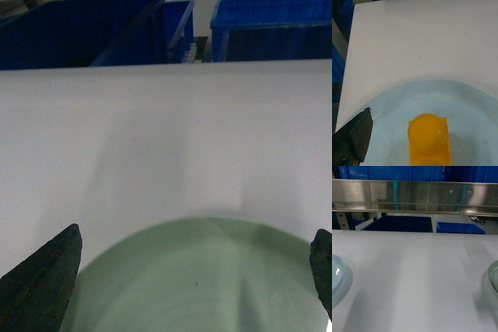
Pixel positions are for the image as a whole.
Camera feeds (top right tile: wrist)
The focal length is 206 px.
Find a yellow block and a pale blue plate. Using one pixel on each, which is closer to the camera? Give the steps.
Yellow block: pixel (428, 153), depth: about 13.5 cm
Pale blue plate: pixel (483, 119), depth: about 19.9 cm
Compare the depths: 13.5 < 19.9
Closer to the camera: yellow block
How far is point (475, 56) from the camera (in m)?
0.255
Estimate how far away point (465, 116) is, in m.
0.203
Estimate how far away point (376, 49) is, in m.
0.275
